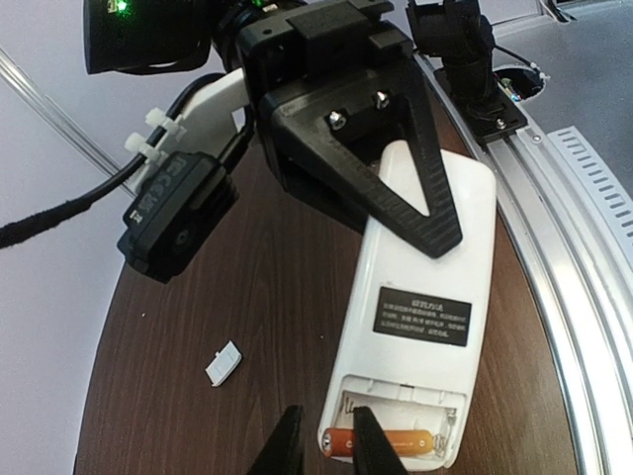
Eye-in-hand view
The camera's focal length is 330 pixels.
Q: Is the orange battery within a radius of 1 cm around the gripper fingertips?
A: no
